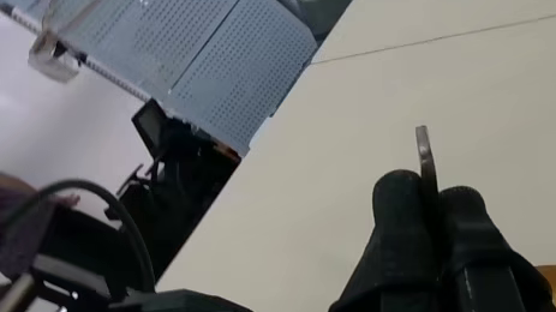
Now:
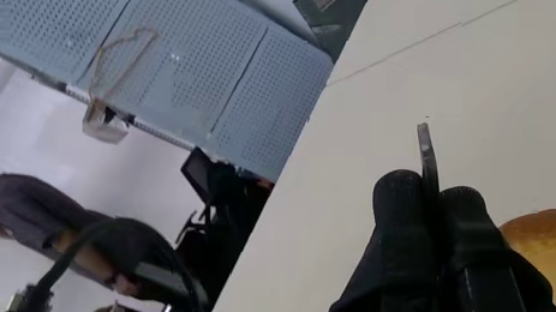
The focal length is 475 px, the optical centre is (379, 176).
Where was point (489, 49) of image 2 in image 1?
[505, 63]
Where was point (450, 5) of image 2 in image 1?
[462, 6]
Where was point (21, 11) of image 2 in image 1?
out of view
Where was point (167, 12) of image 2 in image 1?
out of view
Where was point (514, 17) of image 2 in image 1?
[536, 34]
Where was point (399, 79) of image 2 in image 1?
[396, 74]
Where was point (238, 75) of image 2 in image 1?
[209, 31]
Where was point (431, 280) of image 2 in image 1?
on the gripper
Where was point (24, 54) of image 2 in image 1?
out of view
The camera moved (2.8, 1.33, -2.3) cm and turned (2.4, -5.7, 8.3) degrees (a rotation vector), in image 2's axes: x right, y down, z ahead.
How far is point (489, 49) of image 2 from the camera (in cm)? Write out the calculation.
Same point in image 1: (505, 63)
Lens distortion: small
Without the rotation = (505, 63) rotated by (-2.4, 5.7, -8.3) degrees = (539, 60)
Parallax in x = 539 - 489 = 50 px
Pixels from centre = 539 - 379 = 160 px
Depth = (focal length * move right - pixels from centre * move ahead) / parallax = (475 * 2.8 - 160 * (-2.3)) / 50 = (1330 - (-368)) / 50 = 1698 / 50 = 34.0 cm
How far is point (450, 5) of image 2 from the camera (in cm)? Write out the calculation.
Same point in image 1: (462, 6)
Lens distortion: small
Without the rotation = (462, 6) rotated by (-2.4, 5.7, -8.3) degrees = (486, 11)
Parallax in x = 486 - 450 = 36 px
Pixels from centre = 486 - 379 = 107 px
Depth = (focal length * move right - pixels from centre * move ahead) / parallax = (475 * 2.8 - 107 * (-2.3)) / 36 = (1330 - (-246.1)) / 36 = 1576.1 / 36 = 43.8 cm
